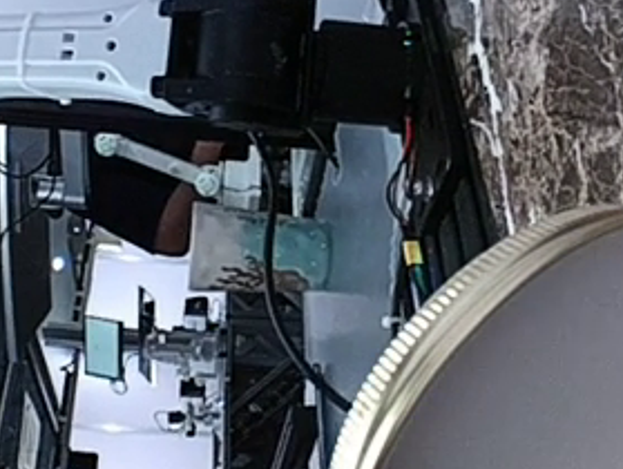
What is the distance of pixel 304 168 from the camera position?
0.973m

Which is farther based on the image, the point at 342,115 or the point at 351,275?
the point at 351,275

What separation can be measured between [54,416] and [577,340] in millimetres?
3616

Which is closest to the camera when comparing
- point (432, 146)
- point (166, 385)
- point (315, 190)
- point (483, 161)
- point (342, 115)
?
point (483, 161)

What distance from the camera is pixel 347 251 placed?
669mm

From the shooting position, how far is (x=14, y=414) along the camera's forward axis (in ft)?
12.887

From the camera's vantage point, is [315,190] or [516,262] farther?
[315,190]

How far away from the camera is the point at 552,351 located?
0.110 meters

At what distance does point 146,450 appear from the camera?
3388 mm

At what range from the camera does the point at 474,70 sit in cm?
37.6

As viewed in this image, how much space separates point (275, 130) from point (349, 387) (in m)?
0.276

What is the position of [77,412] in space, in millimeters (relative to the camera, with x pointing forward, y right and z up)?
(3385, -1079, -835)

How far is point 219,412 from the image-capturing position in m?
3.295

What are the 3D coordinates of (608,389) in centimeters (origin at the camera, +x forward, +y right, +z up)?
(11.5, 4.7, -2.6)

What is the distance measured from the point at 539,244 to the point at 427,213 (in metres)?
0.318

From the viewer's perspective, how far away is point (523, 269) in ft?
0.311

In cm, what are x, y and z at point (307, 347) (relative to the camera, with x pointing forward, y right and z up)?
(89.0, -0.6, -13.2)

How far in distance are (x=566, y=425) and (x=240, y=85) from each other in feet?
1.062

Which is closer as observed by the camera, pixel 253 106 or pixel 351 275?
pixel 253 106

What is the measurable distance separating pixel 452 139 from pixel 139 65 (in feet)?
0.585

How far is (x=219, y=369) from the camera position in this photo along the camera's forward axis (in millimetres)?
3320

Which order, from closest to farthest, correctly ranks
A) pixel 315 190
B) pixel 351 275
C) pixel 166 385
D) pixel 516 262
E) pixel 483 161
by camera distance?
1. pixel 516 262
2. pixel 483 161
3. pixel 351 275
4. pixel 315 190
5. pixel 166 385

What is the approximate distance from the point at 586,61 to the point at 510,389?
7.14 inches
